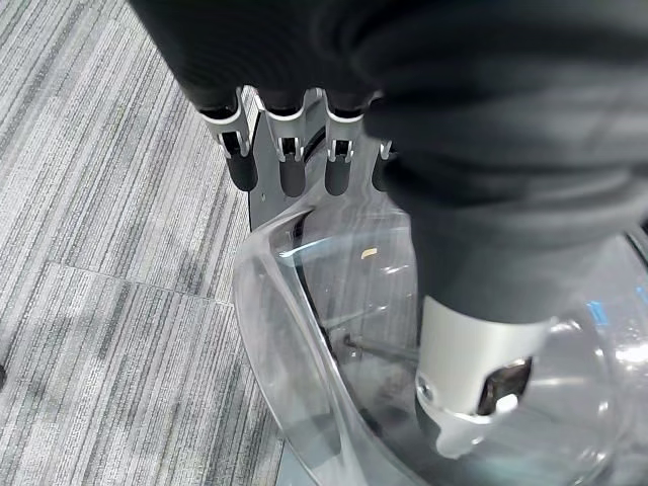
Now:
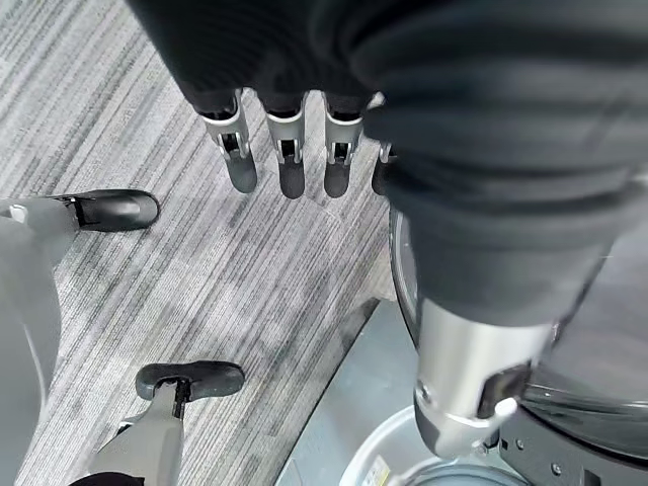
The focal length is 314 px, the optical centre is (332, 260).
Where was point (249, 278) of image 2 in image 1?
[141, 411]
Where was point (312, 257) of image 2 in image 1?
[212, 357]
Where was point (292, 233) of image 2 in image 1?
[180, 340]
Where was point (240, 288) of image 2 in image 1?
[132, 426]
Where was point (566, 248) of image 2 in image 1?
on the gripper
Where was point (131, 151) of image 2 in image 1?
out of view
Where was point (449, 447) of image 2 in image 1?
on the gripper
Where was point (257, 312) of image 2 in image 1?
[162, 446]
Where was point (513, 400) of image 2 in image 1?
on the gripper
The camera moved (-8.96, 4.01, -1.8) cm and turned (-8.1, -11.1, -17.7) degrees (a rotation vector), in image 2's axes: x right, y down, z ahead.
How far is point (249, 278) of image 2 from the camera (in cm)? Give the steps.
In image 1: (141, 411)
Lens distortion: small
Corrected for the turn = (141, 411) rotated by (8.1, 11.1, 17.7) degrees = (197, 302)
Parallax in x = 197 - 249 = -52 px
Pixels from centre = 197 - 332 = -135 px
Depth = (focal length * move right - pixels from centre * move ahead) / parallax = (314 * (-8.96) - (-135) * (-1.8)) / (-52) = (-2813.44 - 243) / (-52) = -3056.44 / (-52) = 58.8 cm
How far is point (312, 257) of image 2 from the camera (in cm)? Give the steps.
In image 1: (212, 357)
Lens distortion: small
Corrected for the turn = (212, 357) rotated by (8.1, 11.1, 17.7) degrees = (264, 278)
Parallax in x = 264 - 312 = -48 px
Pixels from centre = 264 - 332 = -68 px
Depth = (focal length * move right - pixels from centre * move ahead) / parallax = (314 * (-8.96) - (-68) * (-1.8)) / (-48) = (-2813.44 - 122.4) / (-48) = -2935.84 / (-48) = 61.2 cm
